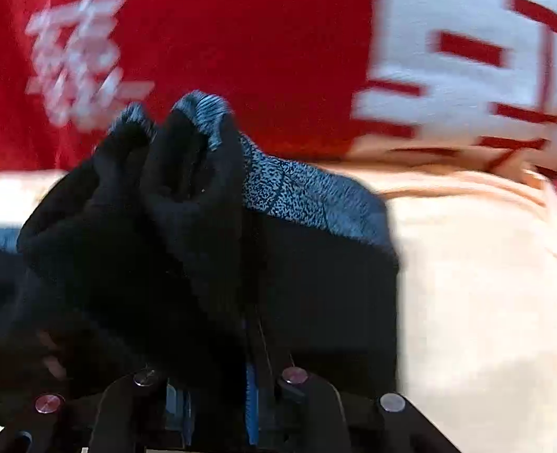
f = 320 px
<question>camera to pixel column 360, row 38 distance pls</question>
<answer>8.1 inches.</answer>
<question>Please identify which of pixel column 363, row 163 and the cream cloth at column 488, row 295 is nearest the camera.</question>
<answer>The cream cloth at column 488, row 295.</answer>
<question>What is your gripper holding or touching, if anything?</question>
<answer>Dark, folded fabric.</answer>
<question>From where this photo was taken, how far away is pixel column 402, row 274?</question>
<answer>9.6 inches.</answer>
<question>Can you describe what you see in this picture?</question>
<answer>Dark fabric with a speckled blue-grey edge is bunched up in front of my gripper, with a cream surface beside it and something red with white markings behind it.</answer>
